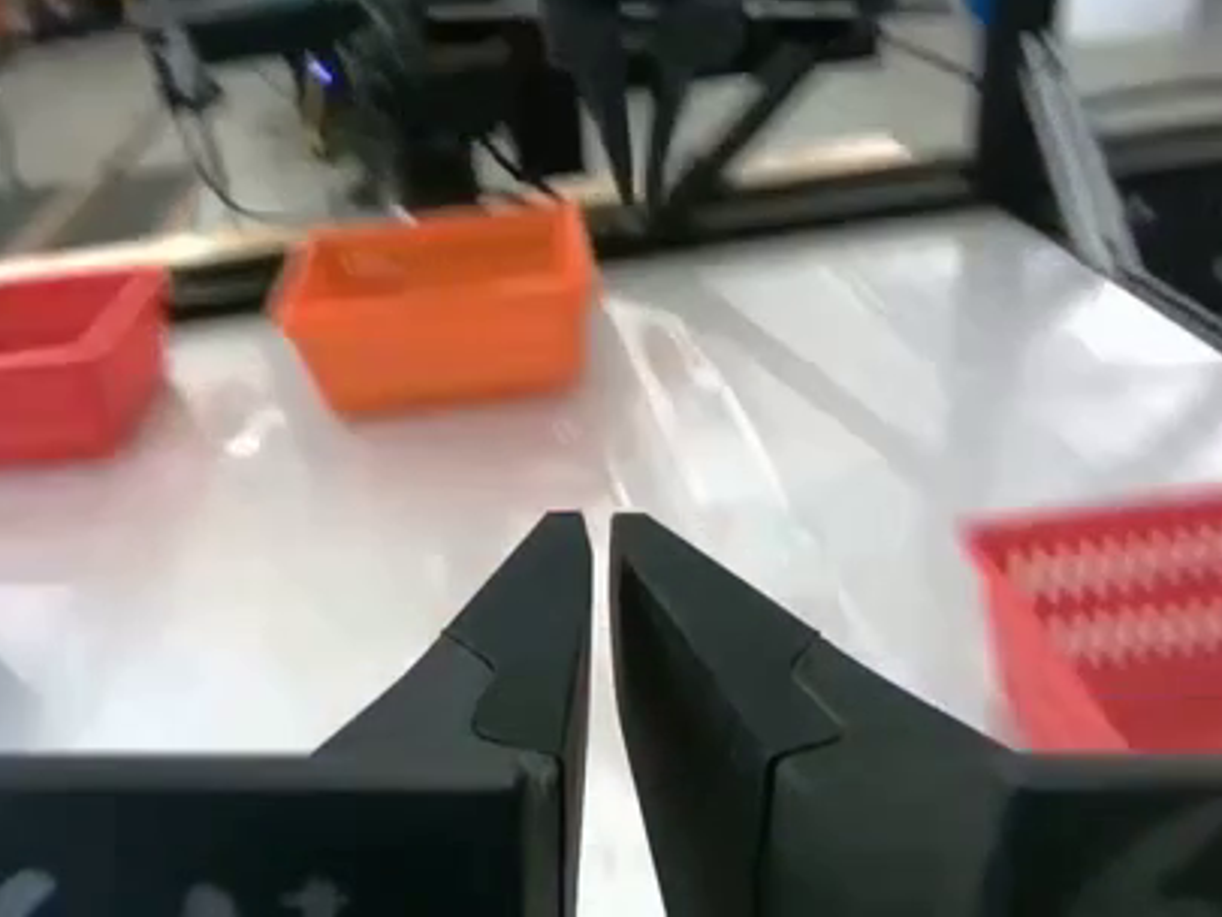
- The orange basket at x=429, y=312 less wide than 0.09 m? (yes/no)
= No.
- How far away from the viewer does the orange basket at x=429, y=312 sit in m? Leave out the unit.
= 0.456
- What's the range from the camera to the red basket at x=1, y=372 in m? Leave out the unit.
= 0.453
